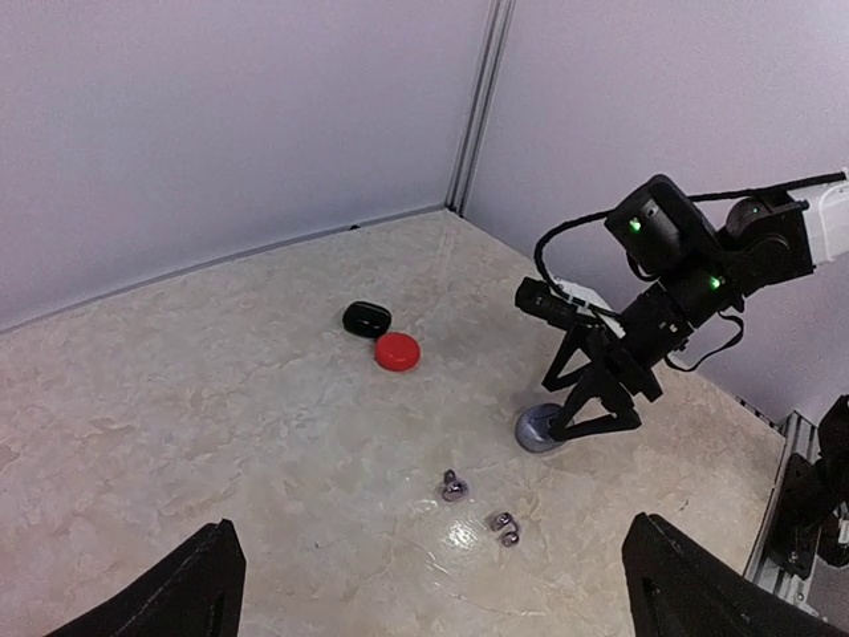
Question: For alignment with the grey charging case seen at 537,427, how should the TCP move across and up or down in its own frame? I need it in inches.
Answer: 4.2 right and 7.7 down

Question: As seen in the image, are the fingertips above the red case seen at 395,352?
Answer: no

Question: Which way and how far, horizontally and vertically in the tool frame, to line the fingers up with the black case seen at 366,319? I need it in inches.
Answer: 2.6 left and 5.7 down

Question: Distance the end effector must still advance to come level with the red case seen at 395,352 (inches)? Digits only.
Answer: 14.4

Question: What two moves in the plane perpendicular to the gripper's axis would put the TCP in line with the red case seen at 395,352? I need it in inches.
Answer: 1.2 left and 6.3 down

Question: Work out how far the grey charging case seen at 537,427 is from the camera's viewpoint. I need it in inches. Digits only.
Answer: 17.1

